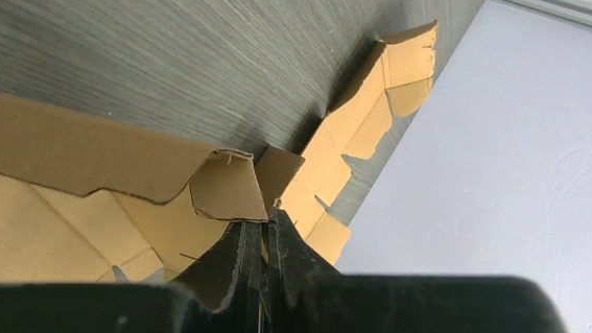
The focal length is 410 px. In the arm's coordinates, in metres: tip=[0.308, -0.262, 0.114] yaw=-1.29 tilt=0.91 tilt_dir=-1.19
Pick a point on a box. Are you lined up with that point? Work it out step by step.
Box: pixel (66, 172)
Spot straight below the gripper: (96, 112)
Gap right in the image ~ -0.043 m
Gap up in the image ~ 0.034 m (measured parallel to the ground, though from here the point appears below the landing spot)
Image right, in the arm's axes = (cos(yaw), sin(yaw)) = (cos(-1.29), sin(-1.29)) = (0.277, -0.961)
Image up, in the arm's axes = (-sin(yaw), cos(yaw)) = (0.961, 0.277)
Move = gap right * image right + gap up * image up = -0.043 * (0.277, -0.961) + 0.034 * (0.961, 0.277) = (0.021, 0.051) m
New position = tip + move = (0.308, -0.262) + (0.021, 0.051) = (0.329, -0.211) m
Distance to move = sqrt(0.021**2 + 0.051**2) = 0.055 m
Lined up (within 0.02 m)? 0.055 >= 0.02, so no
